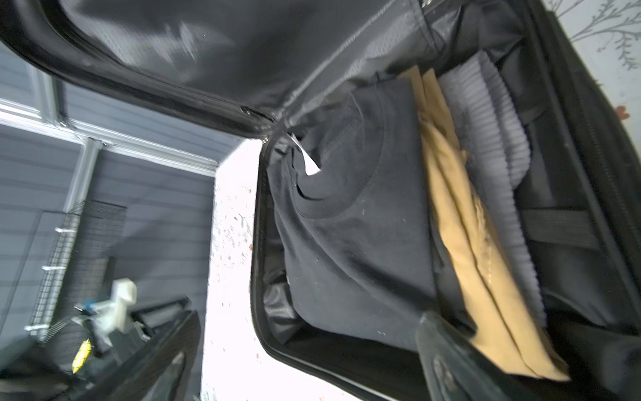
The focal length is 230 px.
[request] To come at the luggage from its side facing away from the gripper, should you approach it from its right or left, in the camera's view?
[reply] left
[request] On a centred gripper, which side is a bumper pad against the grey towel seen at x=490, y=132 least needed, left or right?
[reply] left
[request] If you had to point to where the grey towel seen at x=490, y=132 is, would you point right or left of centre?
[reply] right
